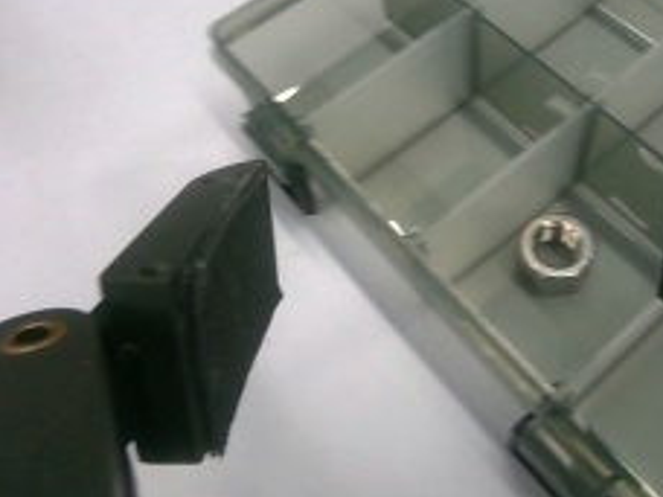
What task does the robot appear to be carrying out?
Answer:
Picking or placing a small metal part in a compartment
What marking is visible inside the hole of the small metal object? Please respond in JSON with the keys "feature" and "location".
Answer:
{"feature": "thread ridges", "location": "inner wall of the hole"}
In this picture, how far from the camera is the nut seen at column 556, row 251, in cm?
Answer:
18
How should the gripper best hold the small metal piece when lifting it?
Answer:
By its flat outer sides
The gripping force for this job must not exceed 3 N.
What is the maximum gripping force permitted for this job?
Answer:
3 N
